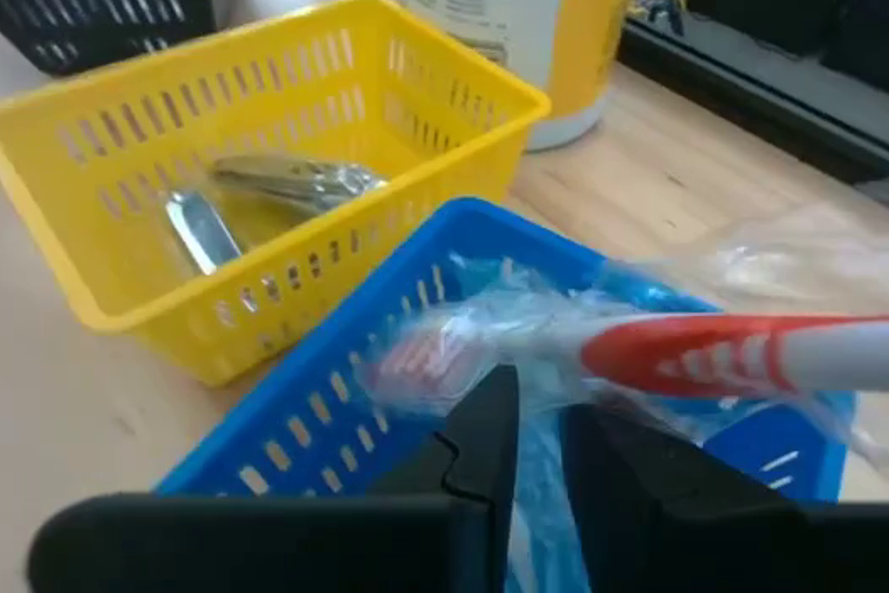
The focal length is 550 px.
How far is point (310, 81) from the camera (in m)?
0.23
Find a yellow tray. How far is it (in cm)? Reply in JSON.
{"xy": [112, 146], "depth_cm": 19.7}
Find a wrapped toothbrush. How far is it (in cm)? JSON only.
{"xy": [754, 350], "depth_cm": 6.8}
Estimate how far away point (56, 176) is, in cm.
18.5
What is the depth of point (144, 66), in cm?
19.2
